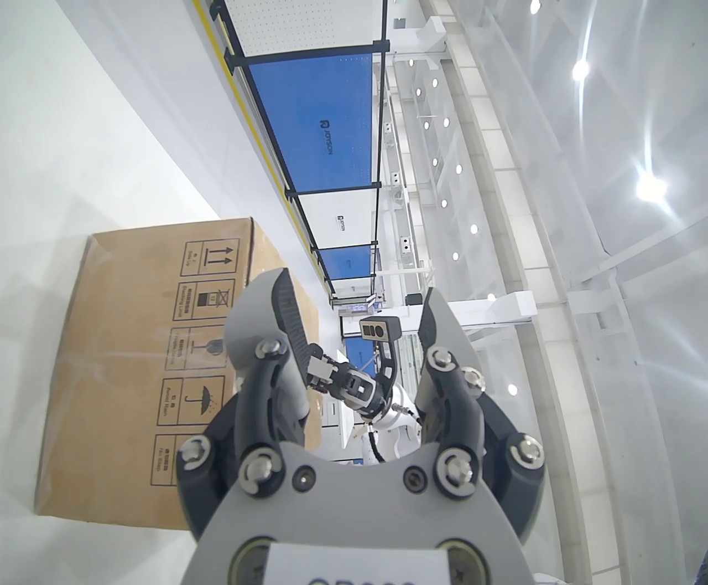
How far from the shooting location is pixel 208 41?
1.545 m

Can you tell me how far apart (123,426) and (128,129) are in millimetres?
321

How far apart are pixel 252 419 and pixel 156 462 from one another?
0.167 metres

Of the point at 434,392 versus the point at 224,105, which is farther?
the point at 224,105

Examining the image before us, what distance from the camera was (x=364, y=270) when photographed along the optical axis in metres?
5.287

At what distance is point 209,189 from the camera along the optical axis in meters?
1.544

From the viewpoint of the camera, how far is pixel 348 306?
22.893ft

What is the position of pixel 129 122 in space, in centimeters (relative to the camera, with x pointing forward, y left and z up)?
(28.8, 27.0, 19.8)

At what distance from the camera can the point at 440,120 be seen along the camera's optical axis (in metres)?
8.183

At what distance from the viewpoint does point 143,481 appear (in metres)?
0.164

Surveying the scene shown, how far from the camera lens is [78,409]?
18.1 centimetres

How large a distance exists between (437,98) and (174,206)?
9878mm

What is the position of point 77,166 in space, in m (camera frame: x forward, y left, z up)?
(0.229, 0.267, 0.118)

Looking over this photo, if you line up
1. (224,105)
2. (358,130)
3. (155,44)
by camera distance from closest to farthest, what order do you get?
(155,44), (224,105), (358,130)

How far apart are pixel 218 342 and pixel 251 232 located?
0.313ft

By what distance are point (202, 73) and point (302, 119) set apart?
964 mm

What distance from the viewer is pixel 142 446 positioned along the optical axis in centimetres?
17.1

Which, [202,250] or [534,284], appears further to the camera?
[534,284]

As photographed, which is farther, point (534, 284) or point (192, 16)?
point (534, 284)

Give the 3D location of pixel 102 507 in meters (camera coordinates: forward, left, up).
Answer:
(0.160, 0.174, -0.144)

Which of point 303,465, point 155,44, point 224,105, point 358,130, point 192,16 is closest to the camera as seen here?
point 303,465

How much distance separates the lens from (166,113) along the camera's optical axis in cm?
117.8

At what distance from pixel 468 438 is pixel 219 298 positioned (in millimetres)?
199
